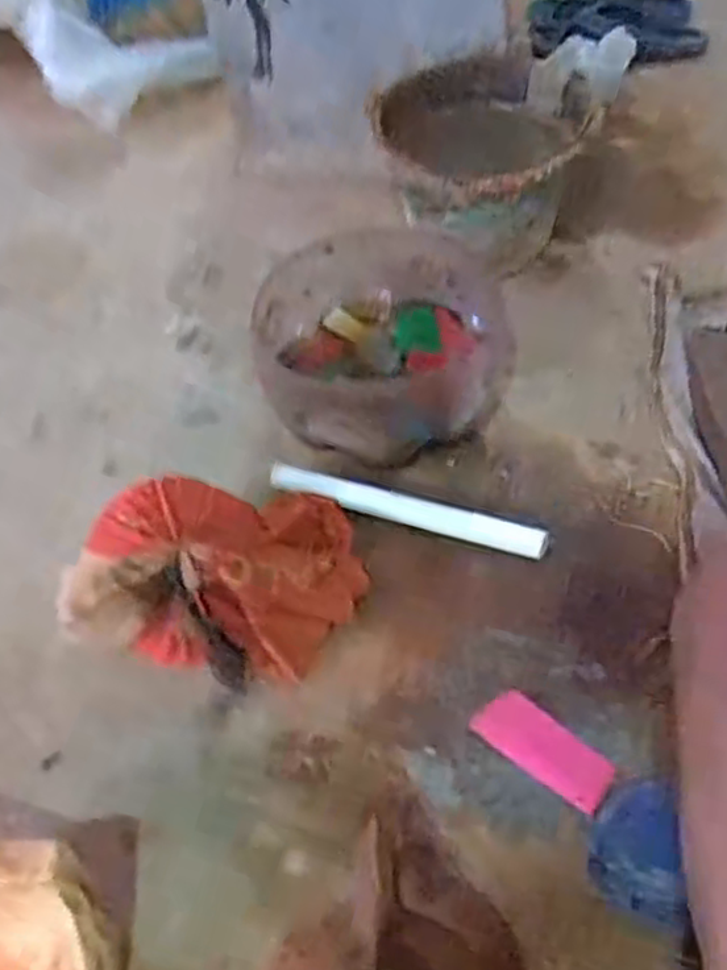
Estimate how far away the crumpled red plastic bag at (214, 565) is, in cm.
72.6
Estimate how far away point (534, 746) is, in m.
0.644
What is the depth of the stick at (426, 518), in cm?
78.1
